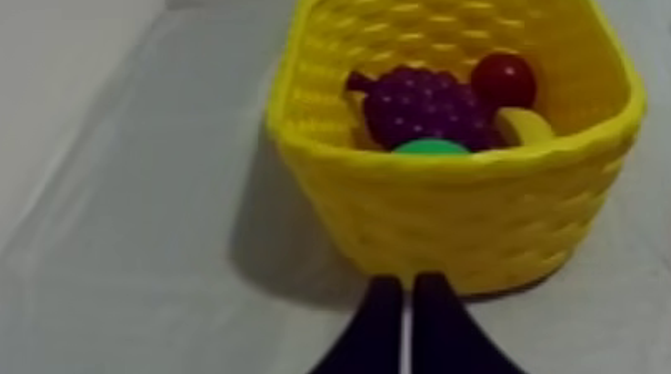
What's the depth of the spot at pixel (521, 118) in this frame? Close to 42.2cm.
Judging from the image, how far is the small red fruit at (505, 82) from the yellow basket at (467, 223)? My estimate is 17.8cm.
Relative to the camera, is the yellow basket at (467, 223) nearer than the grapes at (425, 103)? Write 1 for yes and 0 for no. 1
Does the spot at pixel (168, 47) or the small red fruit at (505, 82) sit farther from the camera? the spot at pixel (168, 47)
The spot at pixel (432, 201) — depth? Its depth is about 29.4cm.
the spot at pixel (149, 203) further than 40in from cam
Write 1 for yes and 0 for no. 0
